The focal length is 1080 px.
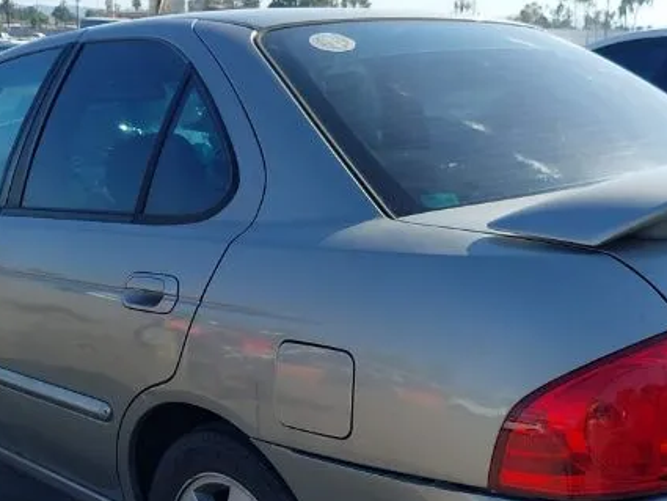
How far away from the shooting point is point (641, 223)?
6.27ft

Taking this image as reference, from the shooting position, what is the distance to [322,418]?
2.16m

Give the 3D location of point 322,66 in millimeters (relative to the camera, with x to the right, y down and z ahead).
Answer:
(-25, -457, 2735)

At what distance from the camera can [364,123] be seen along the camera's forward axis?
2.56 metres

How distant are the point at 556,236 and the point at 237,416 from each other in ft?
2.73

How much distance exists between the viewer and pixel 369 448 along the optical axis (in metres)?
2.08

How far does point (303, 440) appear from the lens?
221cm

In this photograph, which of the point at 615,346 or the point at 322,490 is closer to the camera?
the point at 615,346

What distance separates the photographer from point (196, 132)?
2.78m

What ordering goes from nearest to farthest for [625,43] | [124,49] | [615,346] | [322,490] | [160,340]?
[615,346] → [322,490] → [160,340] → [124,49] → [625,43]

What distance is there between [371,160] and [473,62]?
691 millimetres

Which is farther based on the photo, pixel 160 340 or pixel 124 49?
pixel 124 49

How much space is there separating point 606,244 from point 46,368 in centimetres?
175

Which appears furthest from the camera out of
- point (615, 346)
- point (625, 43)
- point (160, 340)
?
point (625, 43)

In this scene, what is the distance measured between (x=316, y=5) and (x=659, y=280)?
178 centimetres

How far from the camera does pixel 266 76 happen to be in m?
2.65

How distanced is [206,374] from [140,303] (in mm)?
326

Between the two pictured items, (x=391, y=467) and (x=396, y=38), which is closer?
(x=391, y=467)

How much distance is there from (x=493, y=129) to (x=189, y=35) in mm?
865

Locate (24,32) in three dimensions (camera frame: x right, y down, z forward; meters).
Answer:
(-21.59, -15.19, 78.15)

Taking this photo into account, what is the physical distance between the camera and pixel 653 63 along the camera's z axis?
566 centimetres

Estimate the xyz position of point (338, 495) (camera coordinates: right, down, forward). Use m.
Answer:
(0.01, 0.50, 2.16)

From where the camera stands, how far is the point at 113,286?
2.77 meters
